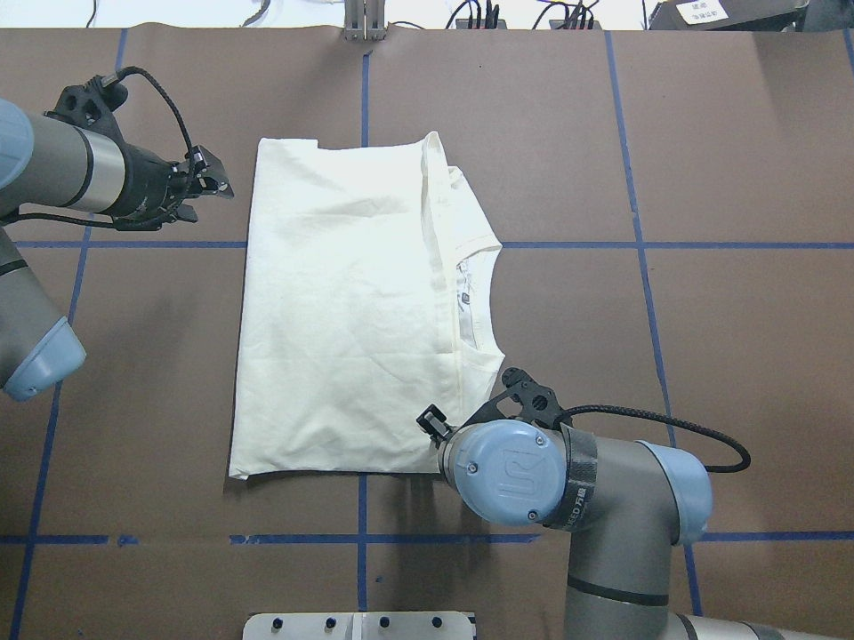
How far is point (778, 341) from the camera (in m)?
0.86
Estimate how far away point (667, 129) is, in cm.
97.6
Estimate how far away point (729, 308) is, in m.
0.87
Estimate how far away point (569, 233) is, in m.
0.91
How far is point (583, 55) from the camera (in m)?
1.03
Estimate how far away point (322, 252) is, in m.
0.89
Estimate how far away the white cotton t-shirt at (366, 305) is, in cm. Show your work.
Real size ≈ 34.4 cm
Edges: (241, 309), (491, 301)
Apparent size = √((491 - 241)² + (309 - 301)²) = 250 px
Focal length ≈ 620 px
Depth = focal length × real size / apparent size = 620 × 34.4 / 250 = 85.3 cm
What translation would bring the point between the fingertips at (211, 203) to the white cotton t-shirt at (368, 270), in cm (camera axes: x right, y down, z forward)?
19.3, 7.6, 10.3
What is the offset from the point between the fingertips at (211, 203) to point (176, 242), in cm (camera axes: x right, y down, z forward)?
-8.4, 3.3, 12.5
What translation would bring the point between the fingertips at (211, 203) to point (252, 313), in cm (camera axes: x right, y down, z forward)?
3.6, 13.6, 7.1
